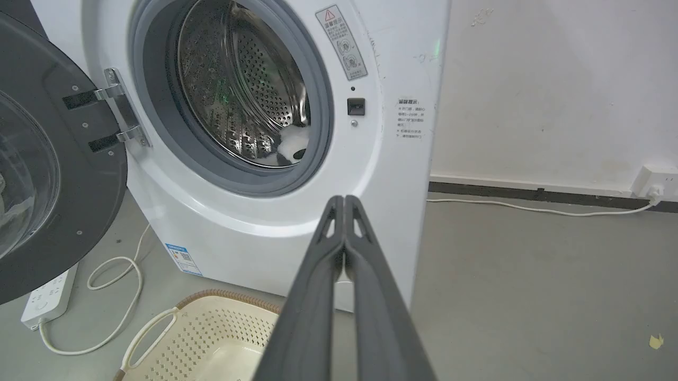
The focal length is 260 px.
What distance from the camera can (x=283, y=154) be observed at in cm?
62.2

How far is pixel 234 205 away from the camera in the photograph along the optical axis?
521mm

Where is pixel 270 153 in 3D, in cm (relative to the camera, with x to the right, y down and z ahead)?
(-18.1, -14.5, 66.5)

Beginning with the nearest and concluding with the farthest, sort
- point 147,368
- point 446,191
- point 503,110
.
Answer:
point 147,368, point 503,110, point 446,191

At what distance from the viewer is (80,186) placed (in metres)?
0.43

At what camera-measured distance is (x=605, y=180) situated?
73.6 centimetres

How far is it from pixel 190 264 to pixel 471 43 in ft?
3.08

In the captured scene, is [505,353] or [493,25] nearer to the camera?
[505,353]

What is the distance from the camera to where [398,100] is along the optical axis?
30.9 centimetres

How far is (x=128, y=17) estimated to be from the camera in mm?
365

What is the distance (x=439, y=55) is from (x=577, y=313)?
67.0 centimetres

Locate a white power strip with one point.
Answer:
[45,293]

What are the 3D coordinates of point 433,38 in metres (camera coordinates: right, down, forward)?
(0.096, -0.179, 0.266)

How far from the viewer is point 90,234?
1.523 feet

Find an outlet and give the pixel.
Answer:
(656,186)

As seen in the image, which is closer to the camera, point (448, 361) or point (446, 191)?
point (448, 361)

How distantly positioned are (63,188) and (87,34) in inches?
9.98

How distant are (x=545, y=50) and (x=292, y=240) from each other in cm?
76.7

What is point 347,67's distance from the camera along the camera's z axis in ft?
1.06
